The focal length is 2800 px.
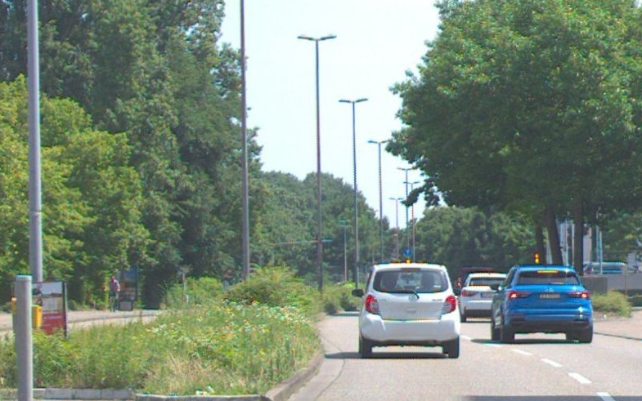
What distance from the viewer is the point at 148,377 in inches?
1284

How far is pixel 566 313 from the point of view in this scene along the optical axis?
180 feet

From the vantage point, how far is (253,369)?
31.2 m

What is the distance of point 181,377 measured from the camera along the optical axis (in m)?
30.4

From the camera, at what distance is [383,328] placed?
44.4 meters
